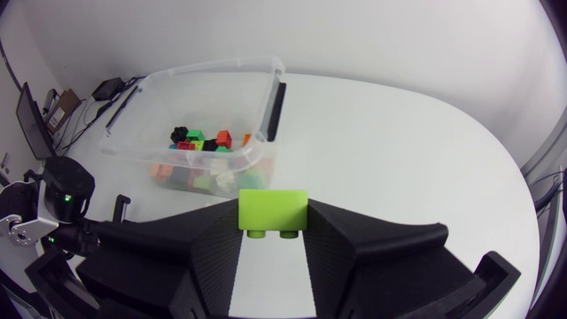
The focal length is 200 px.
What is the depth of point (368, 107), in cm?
42.9
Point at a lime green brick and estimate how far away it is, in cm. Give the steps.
Pixel: (272, 206)
Endpoints: (272, 230), (273, 189)
Size in the image = √((273 − 272)² + (230 − 189)²) = 41 px
Actual size ≈ 1.9 cm
Distance from the camera = focal length × actual size ÷ size in the image = 200 × 1.9 ÷ 41 = 9.3 cm
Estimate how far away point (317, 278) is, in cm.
6.7
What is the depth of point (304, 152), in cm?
38.1
